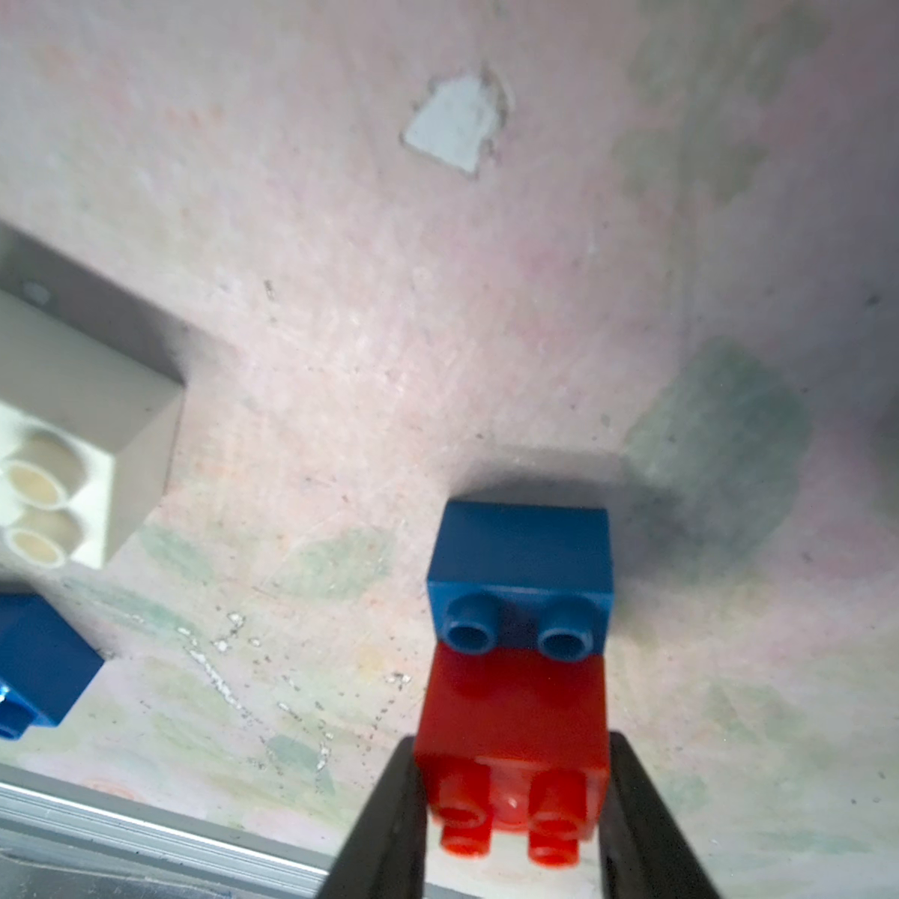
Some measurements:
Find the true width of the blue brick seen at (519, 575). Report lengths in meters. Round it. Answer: The width across the blue brick seen at (519, 575) works out to 0.03m.
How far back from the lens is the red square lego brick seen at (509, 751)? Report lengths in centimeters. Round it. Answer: The z-distance from the camera to the red square lego brick seen at (509, 751) is 8cm.
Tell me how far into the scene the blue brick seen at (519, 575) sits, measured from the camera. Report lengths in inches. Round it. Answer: The distance between the lens and the blue brick seen at (519, 575) is 3in.
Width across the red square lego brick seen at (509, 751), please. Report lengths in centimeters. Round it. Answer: The breadth of the red square lego brick seen at (509, 751) is about 3cm.
